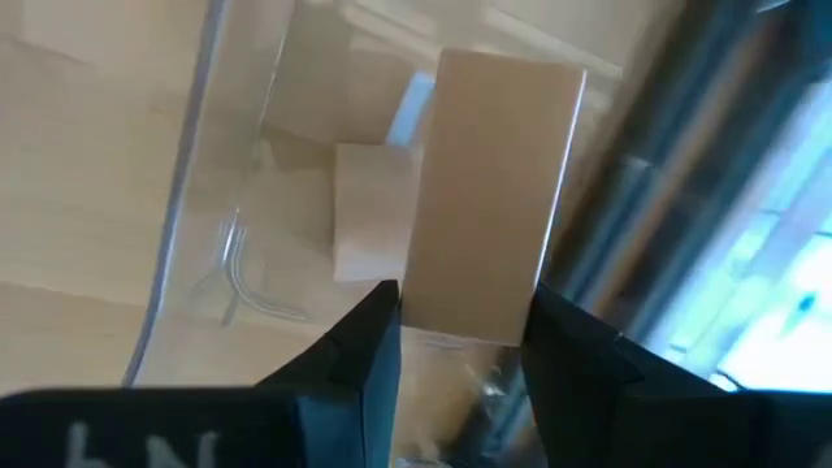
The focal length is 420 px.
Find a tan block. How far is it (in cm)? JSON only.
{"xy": [507, 99], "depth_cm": 8.2}
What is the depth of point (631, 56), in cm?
22.1
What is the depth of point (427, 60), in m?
0.192
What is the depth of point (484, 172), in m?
0.085
